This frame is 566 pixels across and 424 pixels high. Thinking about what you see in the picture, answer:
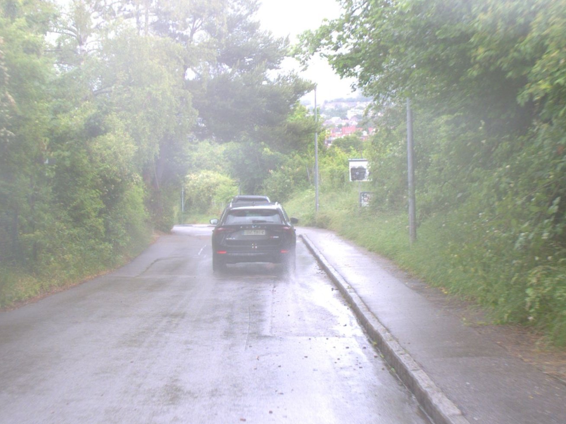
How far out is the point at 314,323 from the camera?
18723 millimetres

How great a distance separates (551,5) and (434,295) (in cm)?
949

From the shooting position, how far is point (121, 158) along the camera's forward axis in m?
31.7

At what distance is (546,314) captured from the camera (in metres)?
13.2

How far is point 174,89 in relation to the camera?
36410 millimetres

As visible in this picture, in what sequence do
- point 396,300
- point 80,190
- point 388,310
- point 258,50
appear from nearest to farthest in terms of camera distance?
point 388,310, point 396,300, point 80,190, point 258,50

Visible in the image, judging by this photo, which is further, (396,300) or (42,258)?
(42,258)

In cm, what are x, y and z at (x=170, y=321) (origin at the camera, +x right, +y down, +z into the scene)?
(-142, 137, 1869)

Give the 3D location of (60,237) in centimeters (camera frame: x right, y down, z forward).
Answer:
(-365, 42, 2428)

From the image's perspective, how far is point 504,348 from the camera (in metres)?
13.6

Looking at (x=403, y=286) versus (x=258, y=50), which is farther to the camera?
(x=258, y=50)

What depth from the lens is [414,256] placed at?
92.5 ft

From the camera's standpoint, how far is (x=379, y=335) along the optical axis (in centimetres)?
1717

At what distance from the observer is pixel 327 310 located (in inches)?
789

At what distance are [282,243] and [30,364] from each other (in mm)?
16114

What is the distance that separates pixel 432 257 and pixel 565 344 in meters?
13.4

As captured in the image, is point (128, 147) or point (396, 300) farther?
point (128, 147)

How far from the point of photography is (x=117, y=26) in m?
37.0

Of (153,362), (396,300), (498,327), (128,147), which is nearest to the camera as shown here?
(153,362)

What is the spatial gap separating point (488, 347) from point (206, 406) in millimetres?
3667

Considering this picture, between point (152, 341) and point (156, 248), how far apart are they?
74.2ft

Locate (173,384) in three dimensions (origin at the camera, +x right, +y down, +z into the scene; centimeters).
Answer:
(-94, 148, 1274)

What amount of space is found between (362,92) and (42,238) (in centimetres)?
573
